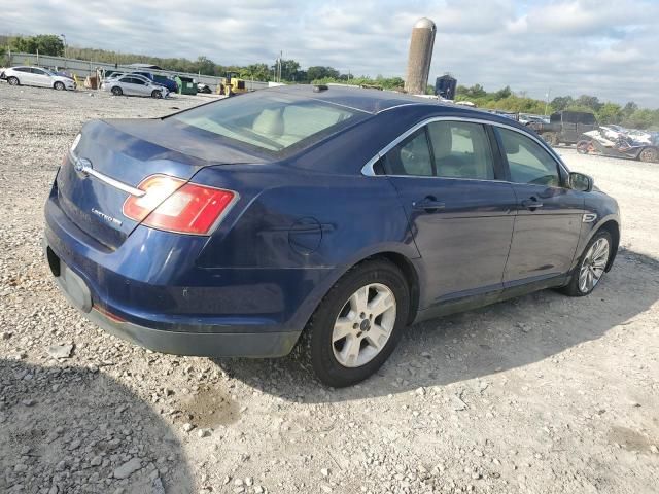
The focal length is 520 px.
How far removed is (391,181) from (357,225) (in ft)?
1.32

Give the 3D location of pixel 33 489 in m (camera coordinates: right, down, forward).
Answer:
(-1.17, 0.96, 2.05)

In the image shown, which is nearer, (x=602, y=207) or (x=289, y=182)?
(x=289, y=182)

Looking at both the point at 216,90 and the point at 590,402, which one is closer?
the point at 590,402

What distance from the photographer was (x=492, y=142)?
370 cm

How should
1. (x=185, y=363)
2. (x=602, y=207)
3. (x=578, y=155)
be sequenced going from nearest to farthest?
(x=185, y=363), (x=602, y=207), (x=578, y=155)

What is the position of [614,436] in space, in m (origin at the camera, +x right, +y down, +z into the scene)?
(1.61, 1.07, 2.93)

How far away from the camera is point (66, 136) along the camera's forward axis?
36.6 ft

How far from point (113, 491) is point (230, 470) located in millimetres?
478

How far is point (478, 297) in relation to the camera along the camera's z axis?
363cm

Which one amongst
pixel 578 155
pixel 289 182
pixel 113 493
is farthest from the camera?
pixel 578 155

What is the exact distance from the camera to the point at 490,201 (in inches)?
137

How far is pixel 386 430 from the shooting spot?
8.89 feet

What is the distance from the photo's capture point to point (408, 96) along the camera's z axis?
12.4 feet

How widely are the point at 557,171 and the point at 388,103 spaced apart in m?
1.89

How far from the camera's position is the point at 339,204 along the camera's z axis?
2590 millimetres

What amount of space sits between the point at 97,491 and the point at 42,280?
2131 millimetres

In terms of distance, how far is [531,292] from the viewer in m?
4.59

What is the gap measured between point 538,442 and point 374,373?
0.96 meters

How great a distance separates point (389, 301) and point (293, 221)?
2.89 feet

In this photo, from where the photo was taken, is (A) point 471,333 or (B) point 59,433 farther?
(A) point 471,333

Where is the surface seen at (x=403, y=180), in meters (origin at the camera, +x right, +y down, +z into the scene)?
(0.42, -0.38, 2.95)

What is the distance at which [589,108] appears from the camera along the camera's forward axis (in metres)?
53.3
